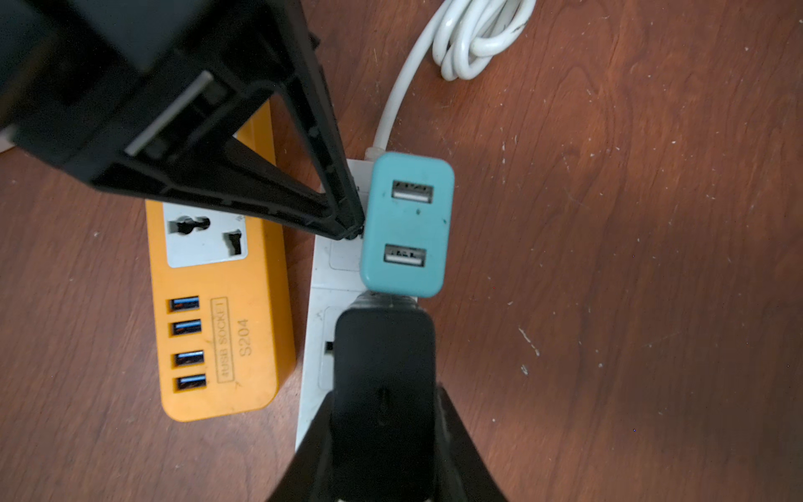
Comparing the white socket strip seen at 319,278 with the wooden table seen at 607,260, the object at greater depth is the wooden table.
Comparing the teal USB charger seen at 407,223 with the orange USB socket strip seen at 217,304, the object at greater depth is the orange USB socket strip.
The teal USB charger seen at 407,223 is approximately 2.5 cm in width.
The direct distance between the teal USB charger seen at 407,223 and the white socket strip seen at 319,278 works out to 5.8 cm.
